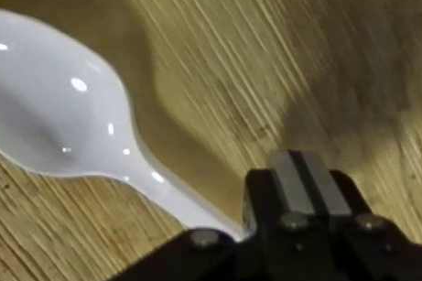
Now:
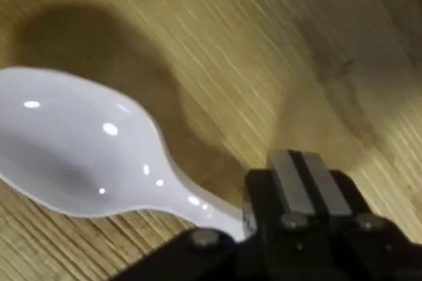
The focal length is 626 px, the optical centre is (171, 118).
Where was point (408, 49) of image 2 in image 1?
[324, 120]
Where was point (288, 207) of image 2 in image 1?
on the gripper
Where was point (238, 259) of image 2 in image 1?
on the gripper
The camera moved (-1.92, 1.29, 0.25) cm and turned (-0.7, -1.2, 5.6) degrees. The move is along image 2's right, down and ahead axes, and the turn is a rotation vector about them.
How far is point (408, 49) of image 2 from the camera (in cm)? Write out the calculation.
Same point in image 1: (324, 120)
Lens distortion: small
Corrected for the turn = (324, 120) rotated by (0.7, 1.2, -5.6) degrees = (337, 97)
Parallax in x = 337 - 408 = -71 px
Pixels from centre = 337 - 171 = 166 px
Depth = (focal length * move right - pixels from centre * move ahead) / parallax = (626 * (-1.92) - 166 * 0.25) / (-71) = (-1201.92 - 41.5) / (-71) = -1243.42 / (-71) = 17.5 cm
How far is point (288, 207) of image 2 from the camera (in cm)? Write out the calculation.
Same point in image 1: it moves with the camera, so can't triangulate
Depth ~ 13.1 cm
